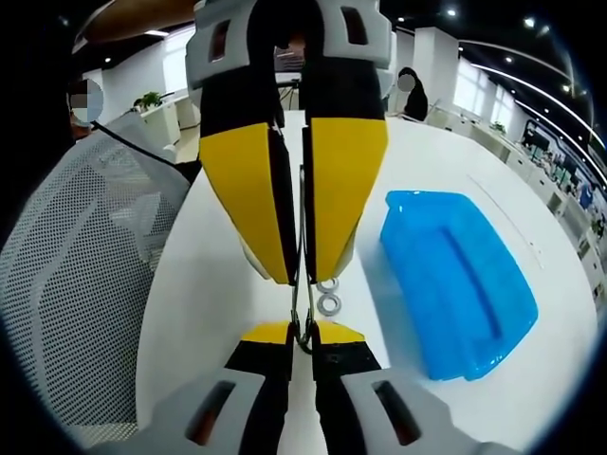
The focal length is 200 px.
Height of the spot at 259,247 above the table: 10.3 centimetres.
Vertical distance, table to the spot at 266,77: 14.5 centimetres.
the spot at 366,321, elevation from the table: 0.0 centimetres.
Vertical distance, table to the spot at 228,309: 0.0 centimetres.
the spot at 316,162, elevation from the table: 12.4 centimetres.
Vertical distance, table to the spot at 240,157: 12.5 centimetres.
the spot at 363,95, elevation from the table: 14.1 centimetres.
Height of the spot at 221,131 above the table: 13.2 centimetres.
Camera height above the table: 14.6 centimetres.
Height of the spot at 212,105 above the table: 13.9 centimetres.
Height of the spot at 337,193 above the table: 11.7 centimetres.
